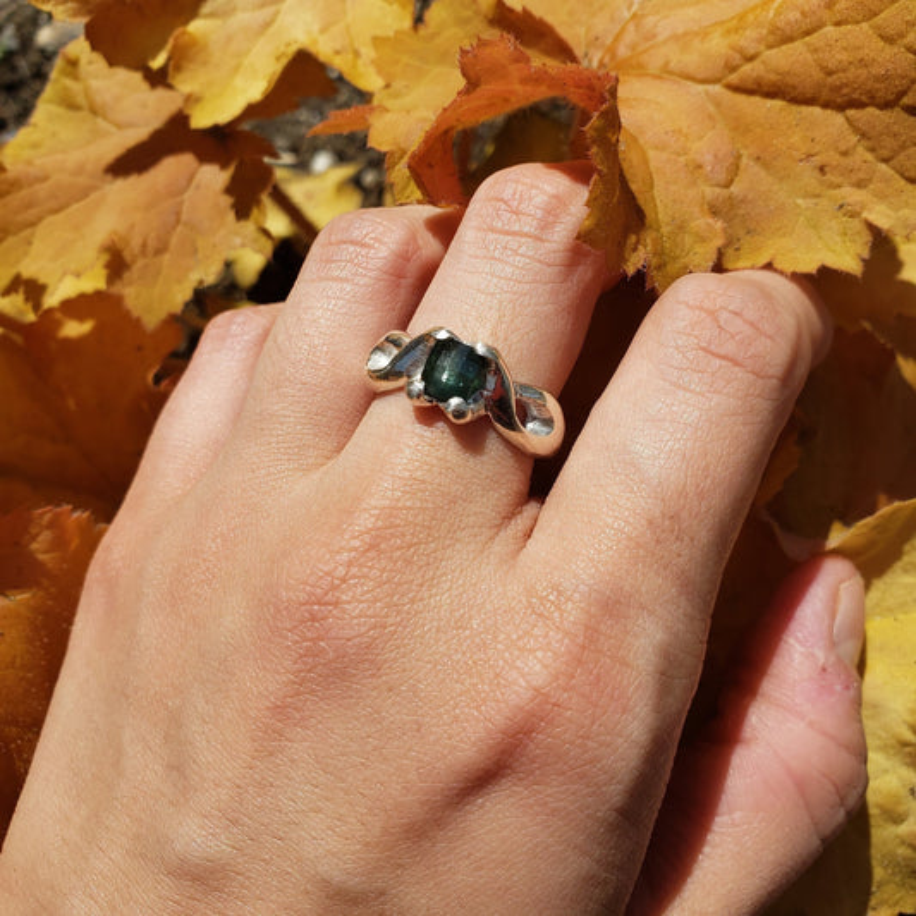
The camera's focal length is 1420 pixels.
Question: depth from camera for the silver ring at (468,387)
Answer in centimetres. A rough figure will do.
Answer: Approximately 15 cm

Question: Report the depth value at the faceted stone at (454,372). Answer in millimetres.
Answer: Approximately 146 mm

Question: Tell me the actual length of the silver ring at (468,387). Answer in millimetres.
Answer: Approximately 22 mm

